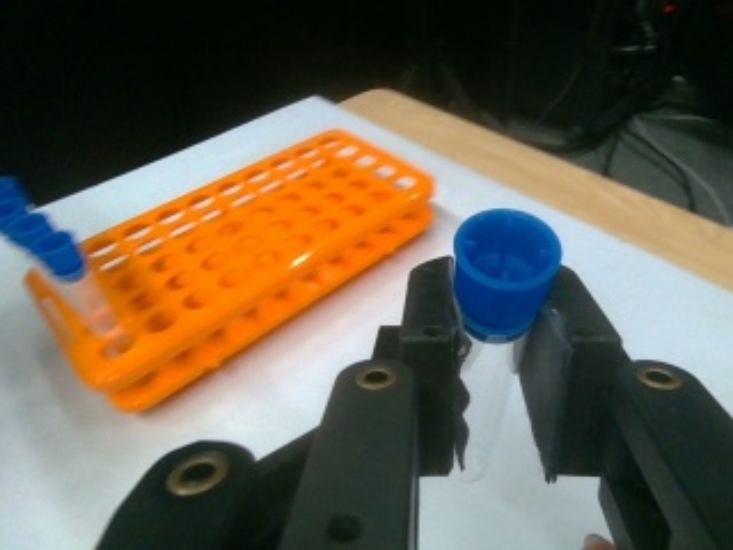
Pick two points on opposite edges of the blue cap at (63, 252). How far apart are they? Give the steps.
Real span ≈ 1.6 cm
Edge pixels: (48, 268), (74, 242)
Span in the image = √((74 - 48)² + (268 - 242)²) = 37 px
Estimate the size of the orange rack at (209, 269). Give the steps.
Real span ≈ 24.0 cm
Edge pixels: (64, 353), (401, 163)
Span in the image = √((401 - 64)² + (353 - 163)²) = 387 px
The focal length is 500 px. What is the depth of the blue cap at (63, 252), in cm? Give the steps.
Distance = focal length × real span / span in the image = 500 × 1.6 / 37 = 21.6 cm
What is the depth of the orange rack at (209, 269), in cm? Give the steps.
Distance = focal length × real span / span in the image = 500 × 24.0 / 387 = 31.0 cm
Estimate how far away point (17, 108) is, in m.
0.82
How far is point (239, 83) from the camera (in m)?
1.16
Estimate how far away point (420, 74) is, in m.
1.55
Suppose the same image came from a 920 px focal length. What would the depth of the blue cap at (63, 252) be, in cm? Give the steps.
Distance = focal length × real span / span in the image = 920 × 1.6 / 37 = 39.8 cm
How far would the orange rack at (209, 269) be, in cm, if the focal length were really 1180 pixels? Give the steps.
Distance = focal length × real span / span in the image = 1180 × 24.0 / 387 = 73.2 cm
